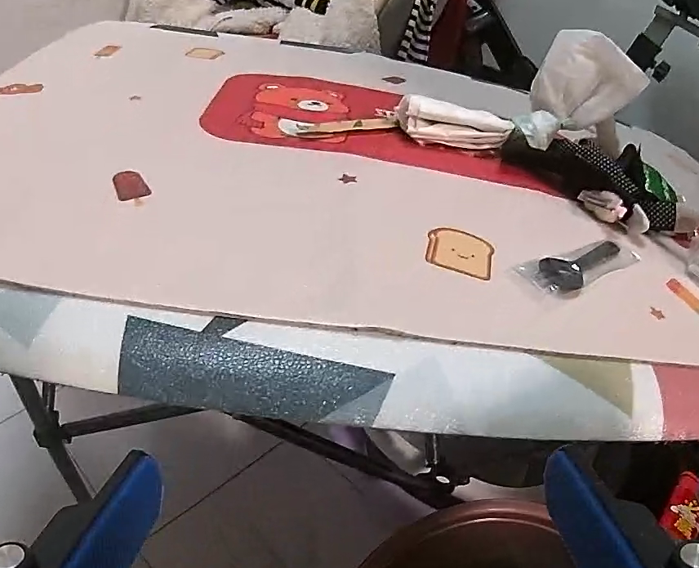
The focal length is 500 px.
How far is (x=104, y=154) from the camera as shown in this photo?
0.31 m

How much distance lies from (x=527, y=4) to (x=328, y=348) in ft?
5.00

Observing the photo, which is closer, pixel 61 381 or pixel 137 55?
pixel 61 381

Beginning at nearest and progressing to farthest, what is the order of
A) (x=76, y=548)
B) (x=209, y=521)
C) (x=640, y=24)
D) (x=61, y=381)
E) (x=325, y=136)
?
(x=76, y=548) < (x=61, y=381) < (x=325, y=136) < (x=209, y=521) < (x=640, y=24)

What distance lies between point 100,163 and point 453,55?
3.250ft

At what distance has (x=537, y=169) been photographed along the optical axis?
16.09 inches

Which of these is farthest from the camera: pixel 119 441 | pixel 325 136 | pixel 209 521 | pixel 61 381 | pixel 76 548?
pixel 119 441

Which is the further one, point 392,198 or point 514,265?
point 392,198

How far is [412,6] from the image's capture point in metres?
0.79

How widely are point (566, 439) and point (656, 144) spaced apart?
64.8cm

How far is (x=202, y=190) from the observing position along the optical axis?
0.973ft

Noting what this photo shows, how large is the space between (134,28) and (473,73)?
0.94 meters

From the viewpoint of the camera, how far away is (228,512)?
25.01 inches

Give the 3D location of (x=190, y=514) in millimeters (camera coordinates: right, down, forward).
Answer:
(-221, 317, 620)

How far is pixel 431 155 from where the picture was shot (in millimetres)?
396

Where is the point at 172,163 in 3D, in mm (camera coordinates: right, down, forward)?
(-118, -81, 317)

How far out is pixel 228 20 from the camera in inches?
33.24

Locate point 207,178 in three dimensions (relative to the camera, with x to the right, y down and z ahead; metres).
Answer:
(-0.090, -0.068, 0.309)

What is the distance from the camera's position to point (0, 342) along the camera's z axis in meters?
0.19

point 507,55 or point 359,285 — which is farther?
point 507,55

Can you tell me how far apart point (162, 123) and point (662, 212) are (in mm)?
408

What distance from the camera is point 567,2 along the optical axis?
122.8 centimetres

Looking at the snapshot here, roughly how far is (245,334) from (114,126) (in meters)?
0.24
